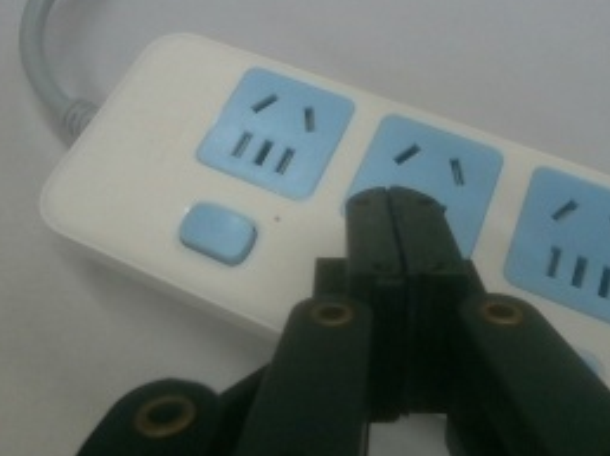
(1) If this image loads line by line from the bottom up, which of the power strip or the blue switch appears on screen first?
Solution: the blue switch
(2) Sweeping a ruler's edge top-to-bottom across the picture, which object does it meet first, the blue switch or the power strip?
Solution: the power strip
